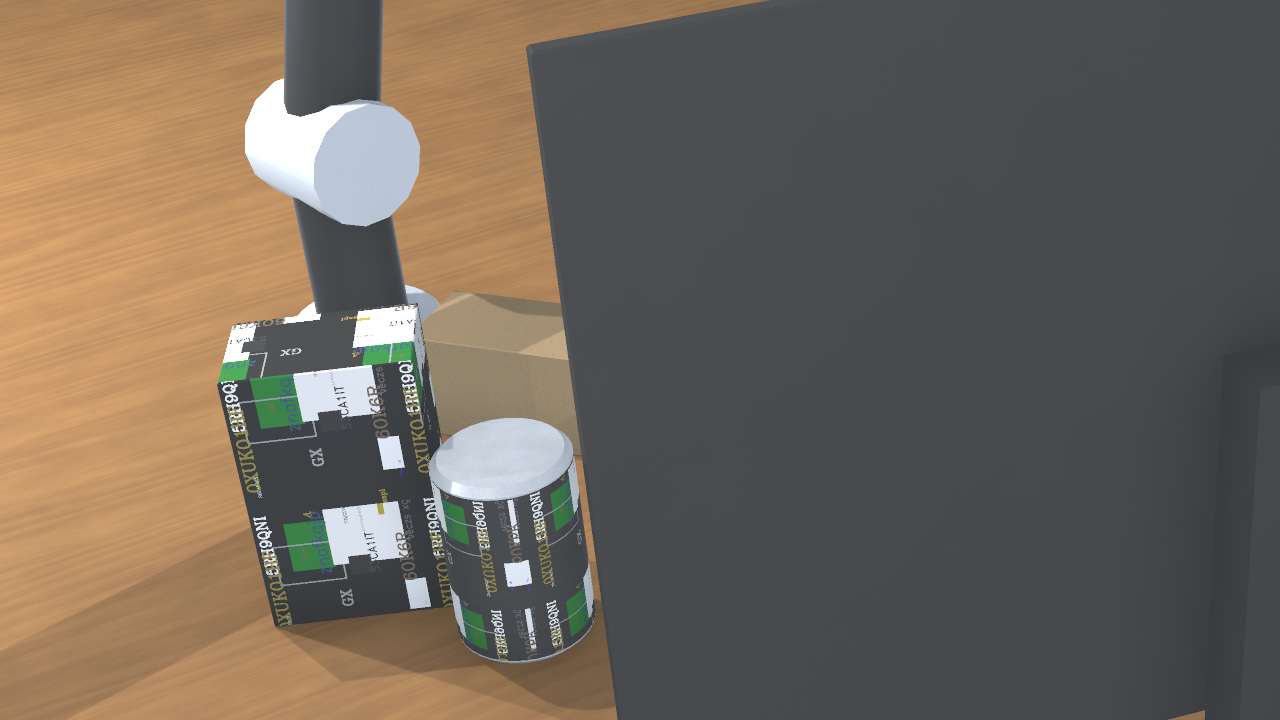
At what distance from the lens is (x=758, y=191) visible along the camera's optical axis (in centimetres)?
61.1

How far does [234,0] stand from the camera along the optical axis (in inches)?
80.02

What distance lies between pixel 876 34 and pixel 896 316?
0.10 m

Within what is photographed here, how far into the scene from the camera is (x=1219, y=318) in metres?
0.68

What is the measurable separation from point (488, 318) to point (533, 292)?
6.97 inches

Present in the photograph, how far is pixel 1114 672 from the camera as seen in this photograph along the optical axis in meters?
0.74

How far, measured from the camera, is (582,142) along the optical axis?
1.931ft

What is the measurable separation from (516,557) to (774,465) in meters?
0.35

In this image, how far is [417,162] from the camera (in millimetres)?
1244

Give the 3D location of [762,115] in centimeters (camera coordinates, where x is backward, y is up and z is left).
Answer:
(-59.9, 7.4, -3.7)

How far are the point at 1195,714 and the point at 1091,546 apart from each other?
0.888 feet

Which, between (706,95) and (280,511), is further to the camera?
(280,511)

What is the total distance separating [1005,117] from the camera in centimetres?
62.0

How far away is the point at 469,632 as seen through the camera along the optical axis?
1.02m

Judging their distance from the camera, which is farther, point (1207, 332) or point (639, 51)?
point (1207, 332)

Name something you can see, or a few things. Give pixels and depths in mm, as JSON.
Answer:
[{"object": "box", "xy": [338, 461], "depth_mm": 1025}]

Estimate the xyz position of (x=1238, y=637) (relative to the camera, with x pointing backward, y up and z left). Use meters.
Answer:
(-0.719, -0.101, -0.219)
